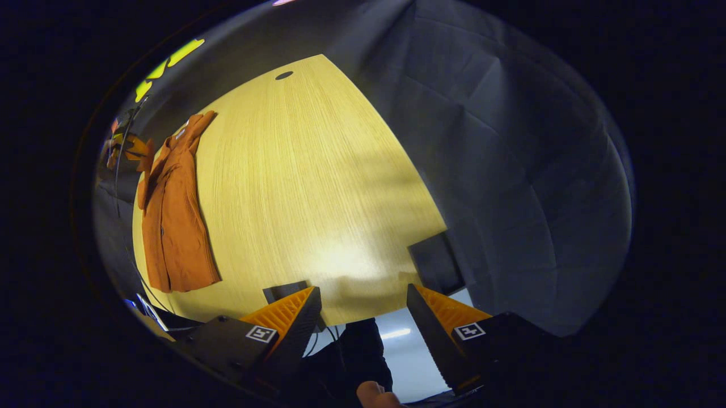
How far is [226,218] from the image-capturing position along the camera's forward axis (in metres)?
0.22

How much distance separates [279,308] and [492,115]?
2.017 feet

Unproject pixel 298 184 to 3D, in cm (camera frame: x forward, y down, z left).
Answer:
(22.8, -3.6, 8.6)

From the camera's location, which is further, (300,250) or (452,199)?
(452,199)

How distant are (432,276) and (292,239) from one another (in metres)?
0.17

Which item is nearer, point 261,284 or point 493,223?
point 261,284

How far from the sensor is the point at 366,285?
0.609 ft

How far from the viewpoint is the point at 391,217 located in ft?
0.67

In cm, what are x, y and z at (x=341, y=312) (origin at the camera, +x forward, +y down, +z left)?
(17.8, 13.7, 2.6)

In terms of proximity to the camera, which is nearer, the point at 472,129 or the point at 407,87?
the point at 472,129

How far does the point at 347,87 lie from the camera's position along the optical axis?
0.925 ft

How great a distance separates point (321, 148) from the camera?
0.790 feet

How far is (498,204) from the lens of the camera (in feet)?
1.66

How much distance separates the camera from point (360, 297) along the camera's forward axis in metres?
0.18

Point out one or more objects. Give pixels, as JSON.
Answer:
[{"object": "garment", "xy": [170, 226]}]

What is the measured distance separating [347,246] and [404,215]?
0.08 metres

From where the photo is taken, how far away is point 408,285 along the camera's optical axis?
14.8 centimetres

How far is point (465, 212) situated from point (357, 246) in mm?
663
